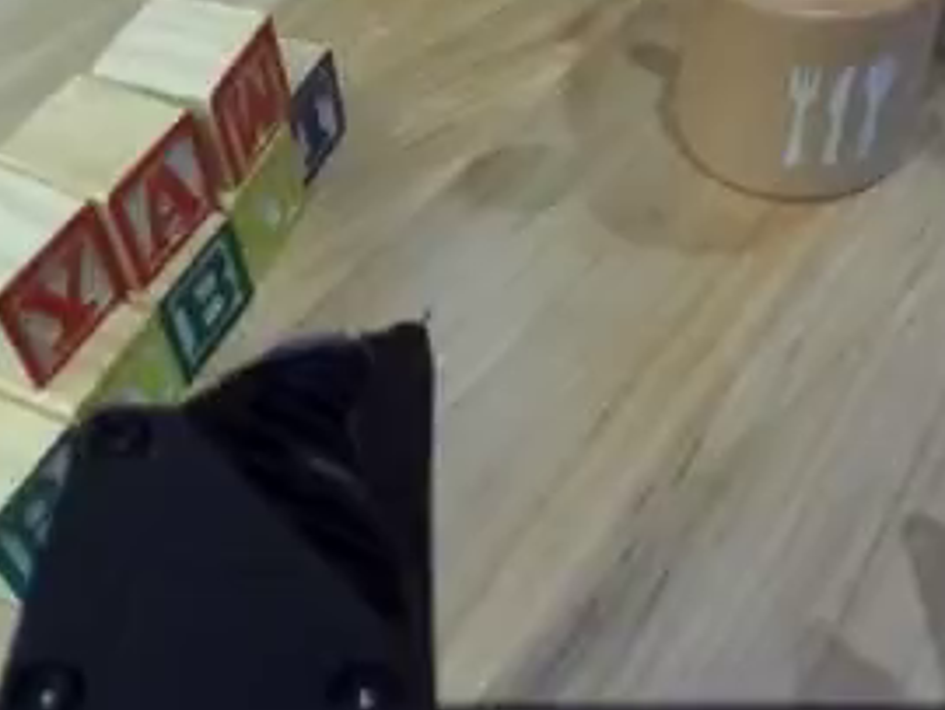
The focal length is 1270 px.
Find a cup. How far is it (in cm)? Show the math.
Location: (799, 92)
Opposite edges: (686, 9), (929, 58)
Span in pixels = sqrt((929 - 686)^2 + (58 - 9)^2) = 248 px
Actual span: about 5.7 cm
Distance = focal length * actual span / span in pixels = 1270 * 5.7 / 248 = 29.2 cm
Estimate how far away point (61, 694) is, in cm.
11.3
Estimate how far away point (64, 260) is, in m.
0.251
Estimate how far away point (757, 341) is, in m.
0.290
